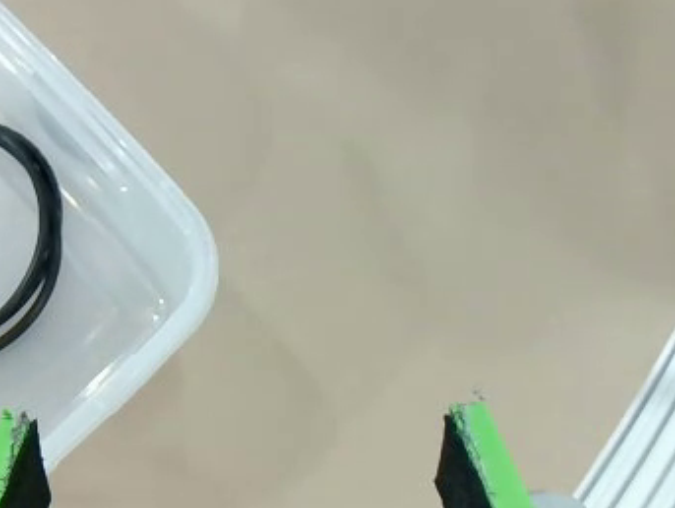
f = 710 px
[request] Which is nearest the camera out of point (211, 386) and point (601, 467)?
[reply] point (211, 386)
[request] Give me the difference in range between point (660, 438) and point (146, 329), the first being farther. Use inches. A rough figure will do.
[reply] 8 inches
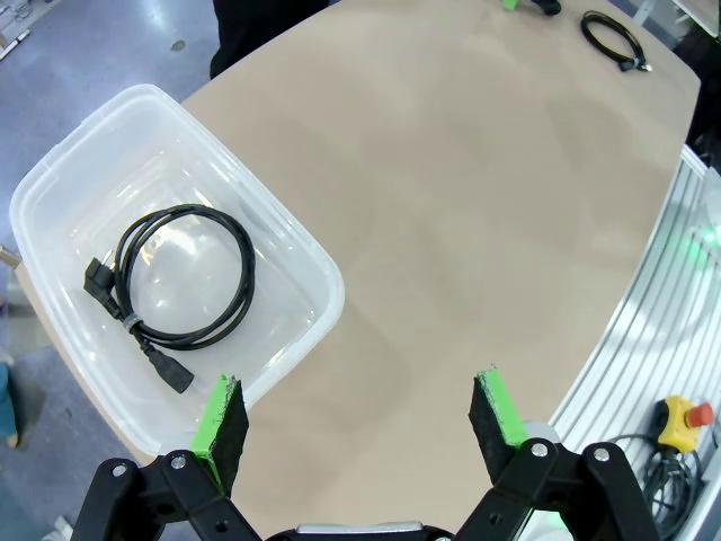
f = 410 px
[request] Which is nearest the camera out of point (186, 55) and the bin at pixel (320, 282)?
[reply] the bin at pixel (320, 282)
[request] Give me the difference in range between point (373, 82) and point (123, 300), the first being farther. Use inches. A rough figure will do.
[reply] 6 inches
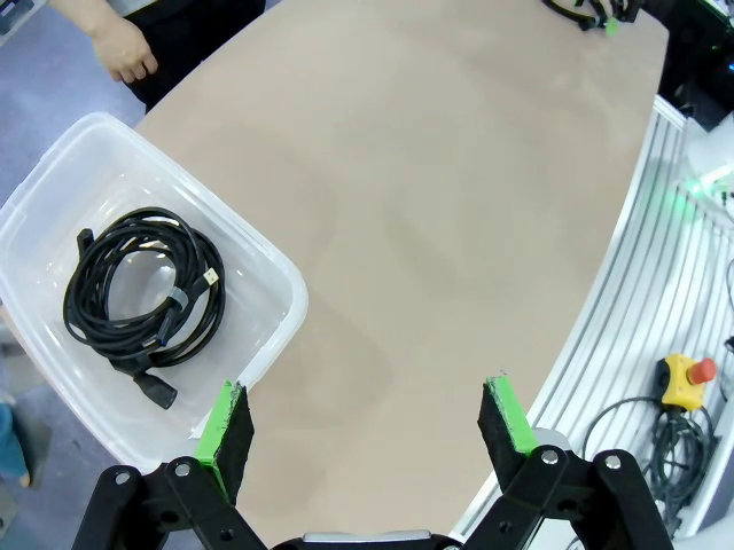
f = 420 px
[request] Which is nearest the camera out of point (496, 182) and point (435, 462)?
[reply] point (435, 462)
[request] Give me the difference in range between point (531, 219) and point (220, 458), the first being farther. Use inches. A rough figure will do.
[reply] 14 inches
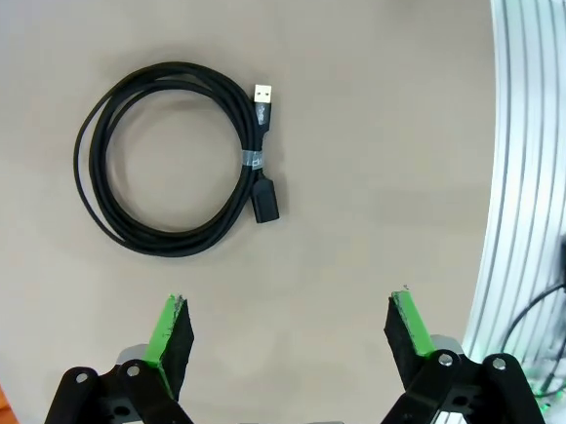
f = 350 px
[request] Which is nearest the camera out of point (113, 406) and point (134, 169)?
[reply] point (113, 406)
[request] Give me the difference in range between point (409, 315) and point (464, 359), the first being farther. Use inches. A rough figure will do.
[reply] 1 inch
